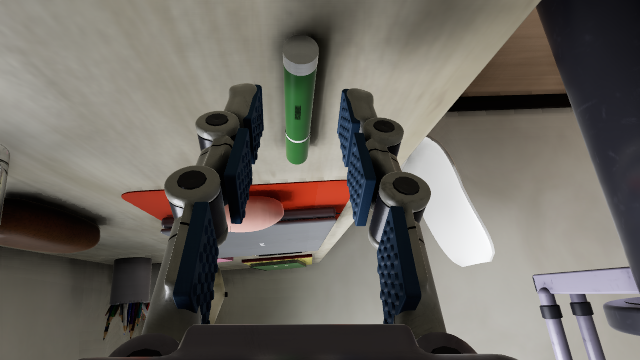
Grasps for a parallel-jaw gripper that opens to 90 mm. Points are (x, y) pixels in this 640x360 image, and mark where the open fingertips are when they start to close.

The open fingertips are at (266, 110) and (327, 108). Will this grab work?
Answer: Yes

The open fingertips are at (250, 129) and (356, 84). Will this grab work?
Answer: Yes

